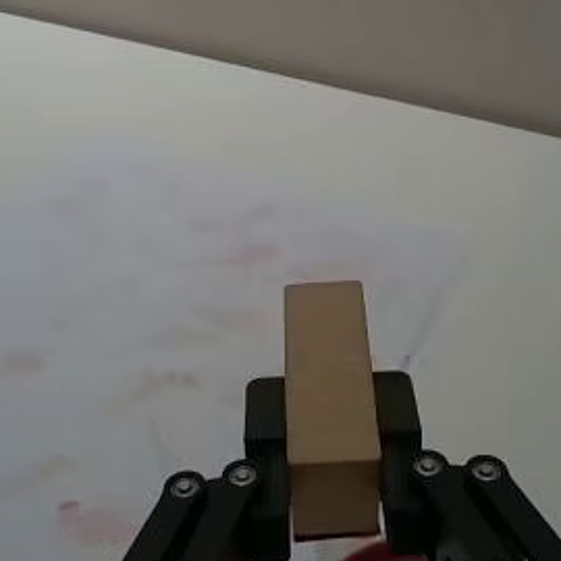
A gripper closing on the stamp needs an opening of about 1.8 cm.
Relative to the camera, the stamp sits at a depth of 16.7 cm.
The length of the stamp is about 5.2 cm.
